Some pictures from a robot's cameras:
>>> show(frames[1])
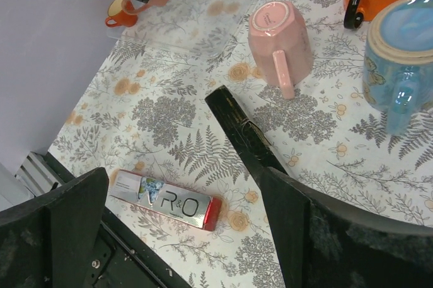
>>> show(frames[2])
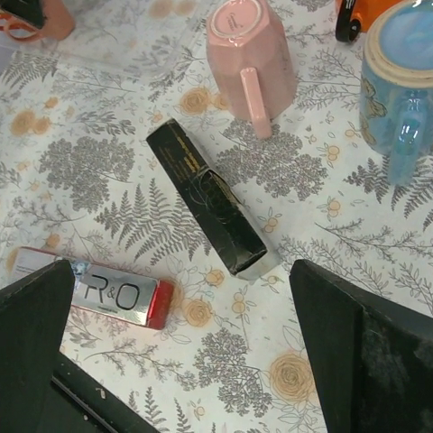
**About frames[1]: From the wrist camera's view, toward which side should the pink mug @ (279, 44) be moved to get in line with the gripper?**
left

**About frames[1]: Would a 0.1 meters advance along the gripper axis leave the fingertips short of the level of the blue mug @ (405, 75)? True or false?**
True.

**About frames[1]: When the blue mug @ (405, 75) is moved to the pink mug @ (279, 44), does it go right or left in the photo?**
left

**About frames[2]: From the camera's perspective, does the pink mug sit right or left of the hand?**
right

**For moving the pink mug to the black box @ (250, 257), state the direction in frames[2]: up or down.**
down

